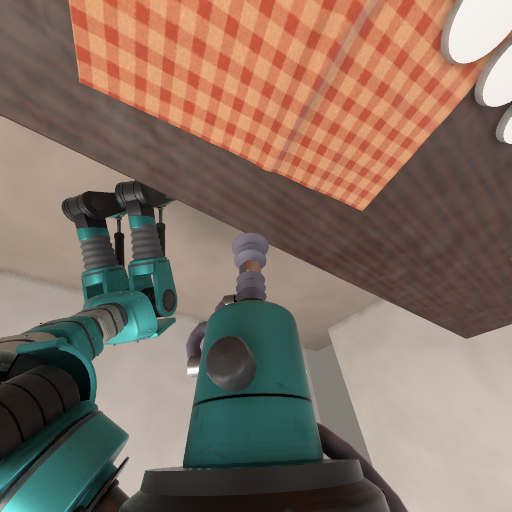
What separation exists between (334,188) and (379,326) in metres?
2.000

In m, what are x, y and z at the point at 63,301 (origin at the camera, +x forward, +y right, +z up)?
(1.500, -1.558, -0.368)

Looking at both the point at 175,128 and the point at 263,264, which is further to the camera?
the point at 175,128

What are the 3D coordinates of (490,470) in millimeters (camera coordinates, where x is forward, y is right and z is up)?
(1041, 1318, -1205)

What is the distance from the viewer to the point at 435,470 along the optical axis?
120.2 cm

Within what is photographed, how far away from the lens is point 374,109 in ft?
0.795

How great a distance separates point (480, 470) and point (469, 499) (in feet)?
0.575

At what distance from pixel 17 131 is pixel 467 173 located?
1.592 meters

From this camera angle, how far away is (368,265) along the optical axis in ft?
1.468

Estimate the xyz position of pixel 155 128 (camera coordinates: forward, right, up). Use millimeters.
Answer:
(249, -135, 171)

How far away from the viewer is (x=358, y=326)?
1.977 metres

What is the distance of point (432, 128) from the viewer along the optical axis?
0.259m

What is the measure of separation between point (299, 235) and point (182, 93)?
282 mm

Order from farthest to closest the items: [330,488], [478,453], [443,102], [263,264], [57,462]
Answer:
1. [478,453]
2. [443,102]
3. [57,462]
4. [263,264]
5. [330,488]

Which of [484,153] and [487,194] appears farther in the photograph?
[487,194]

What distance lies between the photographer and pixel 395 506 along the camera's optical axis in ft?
0.145

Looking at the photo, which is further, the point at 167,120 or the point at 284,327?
the point at 167,120

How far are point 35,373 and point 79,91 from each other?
0.355 m

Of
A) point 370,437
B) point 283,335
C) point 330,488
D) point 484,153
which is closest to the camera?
point 330,488

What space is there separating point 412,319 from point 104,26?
86.91 inches

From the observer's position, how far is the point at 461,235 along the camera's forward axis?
0.394 meters

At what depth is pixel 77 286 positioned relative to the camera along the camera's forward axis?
1.587 m

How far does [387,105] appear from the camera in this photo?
0.238 m
